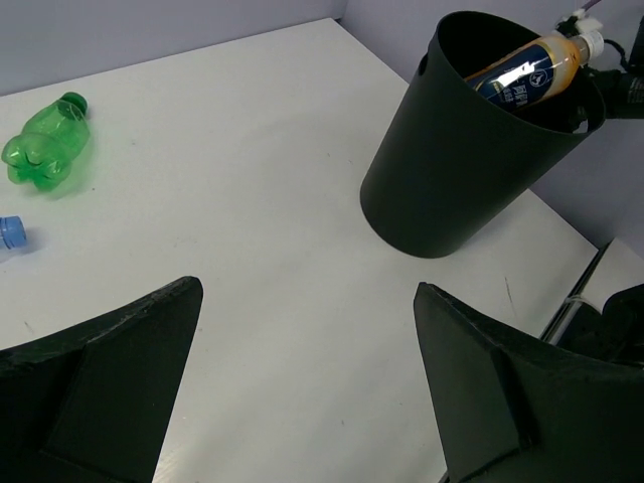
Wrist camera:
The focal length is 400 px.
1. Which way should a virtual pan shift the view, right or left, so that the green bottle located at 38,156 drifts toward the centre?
left
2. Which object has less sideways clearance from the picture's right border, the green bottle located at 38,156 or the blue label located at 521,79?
the blue label
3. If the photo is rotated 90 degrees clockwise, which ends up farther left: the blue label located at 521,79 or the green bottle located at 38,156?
the green bottle
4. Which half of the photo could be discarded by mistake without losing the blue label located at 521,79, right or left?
left
